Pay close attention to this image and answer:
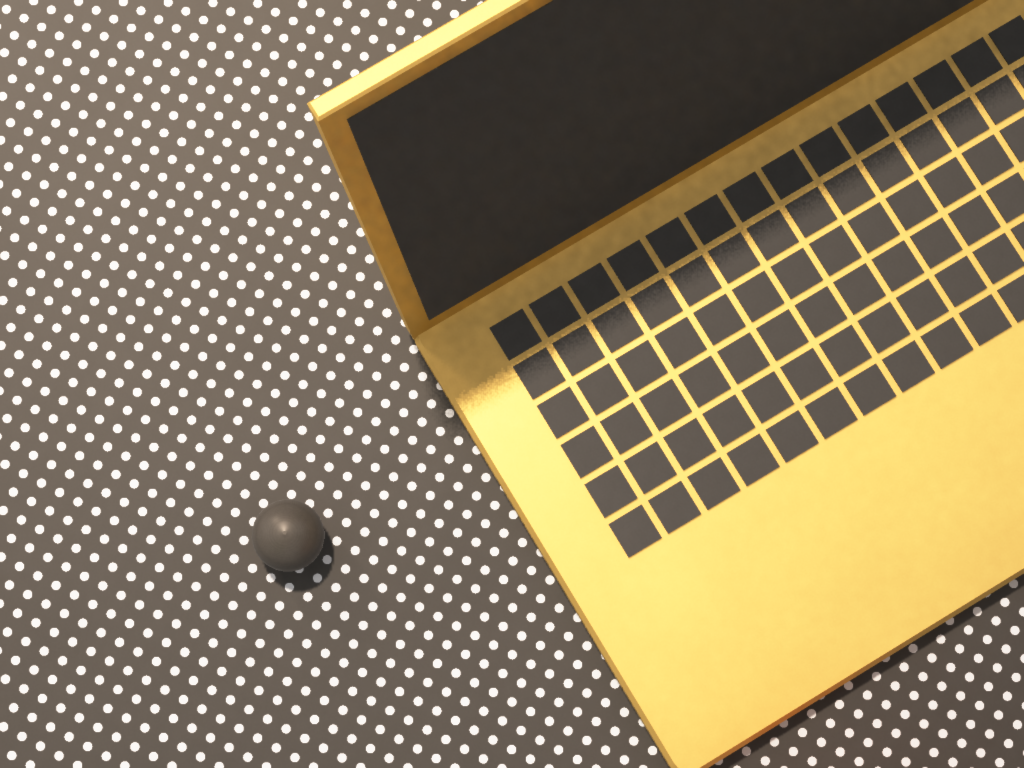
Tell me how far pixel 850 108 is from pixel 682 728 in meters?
0.269

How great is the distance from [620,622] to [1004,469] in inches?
6.72

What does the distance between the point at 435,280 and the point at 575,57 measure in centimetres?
12.9

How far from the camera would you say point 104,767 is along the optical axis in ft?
2.767

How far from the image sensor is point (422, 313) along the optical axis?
0.842 meters

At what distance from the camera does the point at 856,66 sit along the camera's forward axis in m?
0.864

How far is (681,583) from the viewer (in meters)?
0.845

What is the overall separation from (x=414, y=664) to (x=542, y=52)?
10.71 inches

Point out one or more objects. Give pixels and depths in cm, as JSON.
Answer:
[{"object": "ball", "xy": [288, 535], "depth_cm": 82.8}]

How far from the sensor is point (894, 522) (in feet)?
2.785

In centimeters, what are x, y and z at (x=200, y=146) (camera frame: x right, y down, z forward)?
(-13.3, -10.1, 88.1)

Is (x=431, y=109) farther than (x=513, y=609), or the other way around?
(x=513, y=609)

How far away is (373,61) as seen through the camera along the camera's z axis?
887 mm

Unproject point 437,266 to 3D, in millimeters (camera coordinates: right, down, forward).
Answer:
(-29, -46, 812)

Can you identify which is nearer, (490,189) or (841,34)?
(490,189)

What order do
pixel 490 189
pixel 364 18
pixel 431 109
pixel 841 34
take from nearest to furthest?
pixel 431 109, pixel 490 189, pixel 841 34, pixel 364 18

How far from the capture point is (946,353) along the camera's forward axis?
0.858 m

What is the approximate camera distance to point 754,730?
2.744 feet
